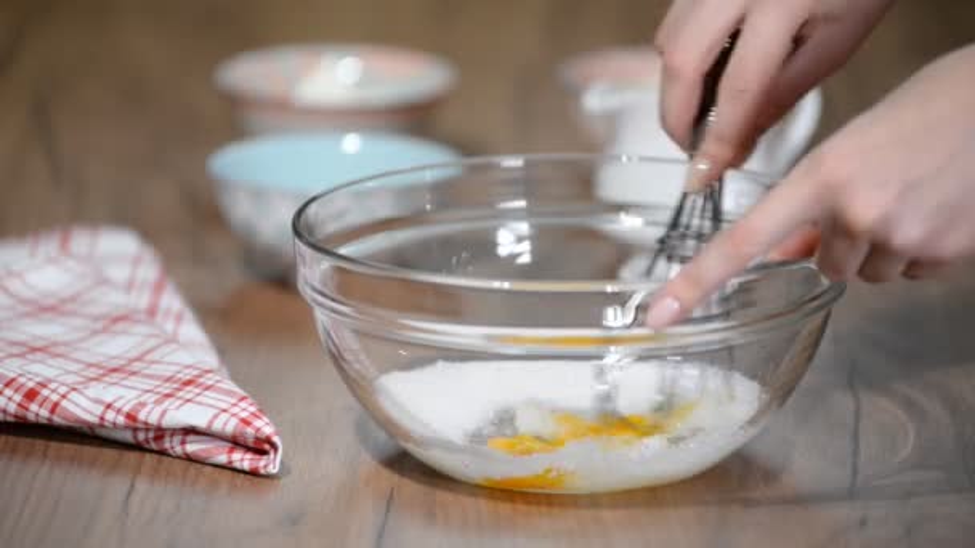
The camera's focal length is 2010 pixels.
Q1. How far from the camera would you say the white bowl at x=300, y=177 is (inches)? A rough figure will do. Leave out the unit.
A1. 45

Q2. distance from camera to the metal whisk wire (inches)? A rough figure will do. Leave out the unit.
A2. 37

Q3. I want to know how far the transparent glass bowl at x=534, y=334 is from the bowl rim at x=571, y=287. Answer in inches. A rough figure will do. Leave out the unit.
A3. 1

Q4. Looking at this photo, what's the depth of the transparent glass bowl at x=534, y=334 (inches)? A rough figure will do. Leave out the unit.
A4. 31

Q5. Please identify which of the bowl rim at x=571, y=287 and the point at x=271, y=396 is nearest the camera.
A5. bowl rim at x=571, y=287

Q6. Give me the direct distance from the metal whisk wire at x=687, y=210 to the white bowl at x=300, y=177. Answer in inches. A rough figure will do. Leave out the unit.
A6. 11

